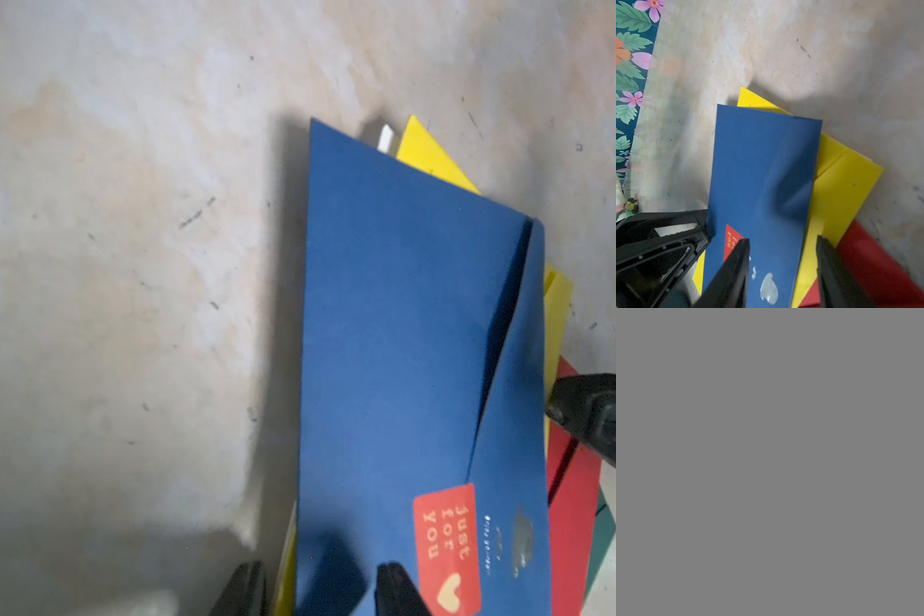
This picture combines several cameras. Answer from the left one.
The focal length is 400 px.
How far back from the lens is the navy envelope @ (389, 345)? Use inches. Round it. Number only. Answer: 4
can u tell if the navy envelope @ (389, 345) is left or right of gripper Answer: right
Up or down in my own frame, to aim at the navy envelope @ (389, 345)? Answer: up
